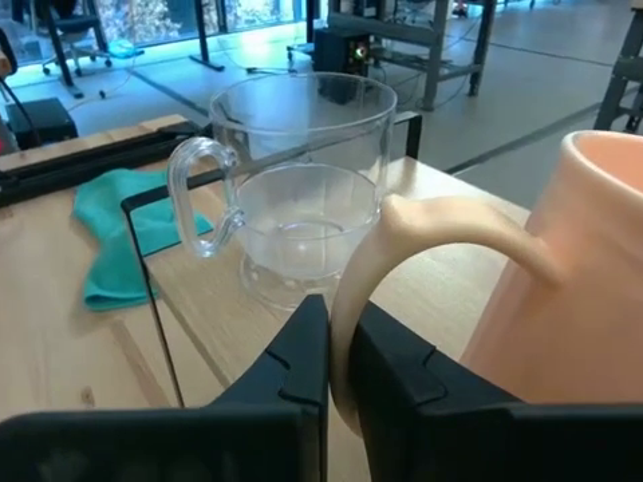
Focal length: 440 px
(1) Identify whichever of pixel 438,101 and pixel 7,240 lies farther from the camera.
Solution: pixel 438,101
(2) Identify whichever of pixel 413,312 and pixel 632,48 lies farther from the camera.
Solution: pixel 632,48
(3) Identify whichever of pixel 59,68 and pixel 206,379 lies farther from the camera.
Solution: pixel 59,68
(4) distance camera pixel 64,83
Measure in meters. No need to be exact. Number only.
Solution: 3.8
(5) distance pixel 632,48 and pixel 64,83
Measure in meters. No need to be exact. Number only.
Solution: 4.3
